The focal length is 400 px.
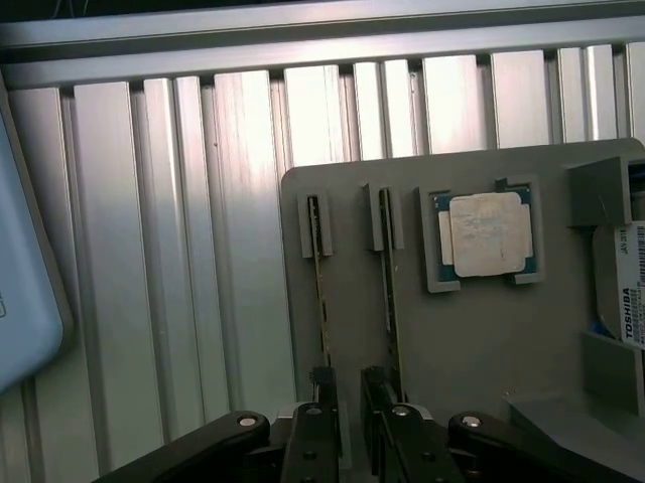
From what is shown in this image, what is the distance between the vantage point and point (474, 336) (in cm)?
22.3

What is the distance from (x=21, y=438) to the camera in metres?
0.228

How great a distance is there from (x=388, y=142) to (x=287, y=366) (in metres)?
0.142

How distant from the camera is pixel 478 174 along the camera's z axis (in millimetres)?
221

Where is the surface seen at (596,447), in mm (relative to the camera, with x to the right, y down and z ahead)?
(121, 89, 173)

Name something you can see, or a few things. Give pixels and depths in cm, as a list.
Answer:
- grey holder [484, 341]: 22.3 cm
- square silver CPU [486, 234]: 20.8 cm
- Toshiba hard drive [630, 298]: 19.3 cm

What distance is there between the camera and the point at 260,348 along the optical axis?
228 millimetres

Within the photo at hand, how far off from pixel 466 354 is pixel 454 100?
0.146m

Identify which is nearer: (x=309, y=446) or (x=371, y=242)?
(x=309, y=446)

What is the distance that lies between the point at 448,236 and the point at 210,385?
6.23 inches

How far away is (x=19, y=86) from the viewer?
0.224 meters

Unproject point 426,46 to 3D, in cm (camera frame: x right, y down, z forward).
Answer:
(6.1, -11.6, 22.8)

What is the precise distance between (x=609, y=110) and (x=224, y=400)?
11.07 inches

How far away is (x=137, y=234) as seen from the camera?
22.6cm

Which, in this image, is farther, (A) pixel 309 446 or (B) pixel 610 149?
(B) pixel 610 149

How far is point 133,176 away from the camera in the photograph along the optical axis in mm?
225

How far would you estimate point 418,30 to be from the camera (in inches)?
8.96

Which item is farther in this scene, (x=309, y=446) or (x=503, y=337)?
(x=503, y=337)
